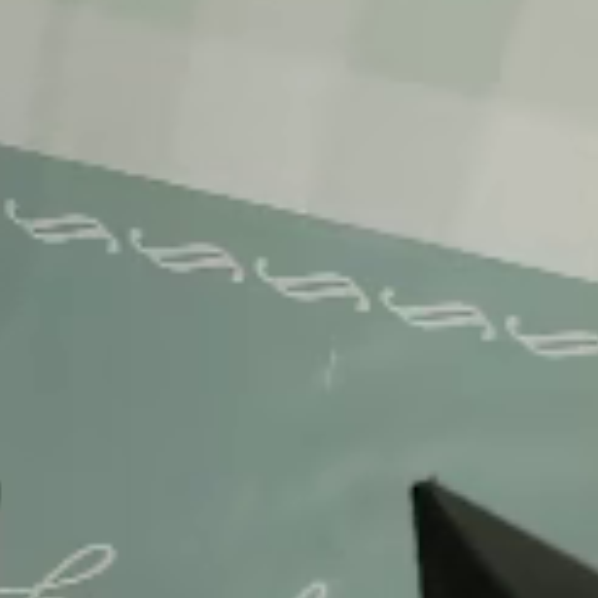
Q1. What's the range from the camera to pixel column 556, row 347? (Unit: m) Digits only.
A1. 0.323

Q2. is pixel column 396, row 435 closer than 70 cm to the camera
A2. Yes.

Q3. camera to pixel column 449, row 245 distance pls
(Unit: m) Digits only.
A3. 0.314

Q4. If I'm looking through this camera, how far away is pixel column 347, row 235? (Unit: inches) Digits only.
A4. 12.3

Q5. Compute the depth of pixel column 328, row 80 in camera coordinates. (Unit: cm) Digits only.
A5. 29.8

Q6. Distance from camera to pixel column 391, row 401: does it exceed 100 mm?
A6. Yes.

